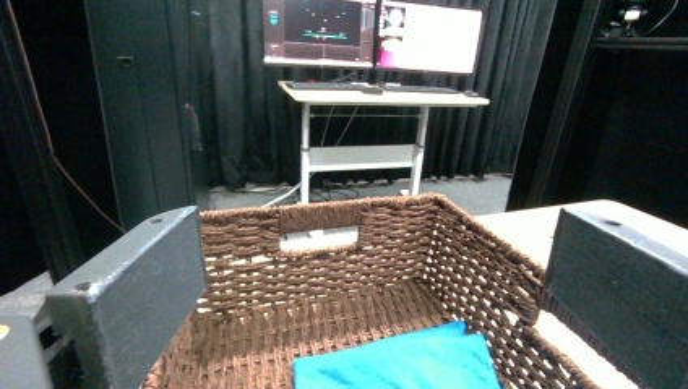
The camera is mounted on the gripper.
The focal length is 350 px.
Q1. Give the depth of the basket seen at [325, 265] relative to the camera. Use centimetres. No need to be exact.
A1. 37

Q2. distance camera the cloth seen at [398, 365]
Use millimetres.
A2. 270

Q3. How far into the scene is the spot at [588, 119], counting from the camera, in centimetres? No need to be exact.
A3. 159

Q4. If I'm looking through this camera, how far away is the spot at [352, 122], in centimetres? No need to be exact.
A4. 232

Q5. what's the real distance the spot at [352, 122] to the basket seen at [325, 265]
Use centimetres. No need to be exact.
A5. 203

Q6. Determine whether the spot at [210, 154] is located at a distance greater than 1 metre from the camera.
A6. Yes.

